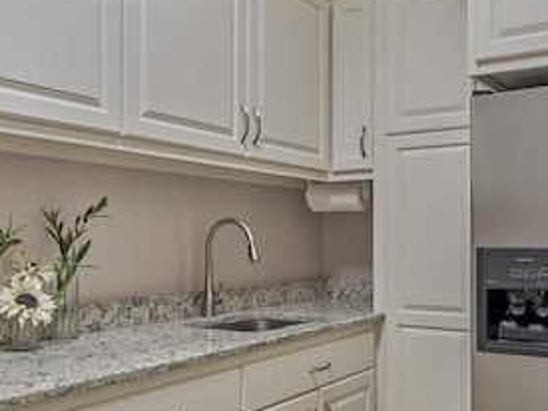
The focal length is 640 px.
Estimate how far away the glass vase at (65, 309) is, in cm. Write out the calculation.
Edge pixels: (74, 278), (63, 340)
True span ≈ 18.6 cm
Apparent span = √((74 − 63)² + (340 − 278)²) = 63 px
Distance = focal length × true span ÷ apparent span = 640 × 18.6 ÷ 63 = 189.0 cm
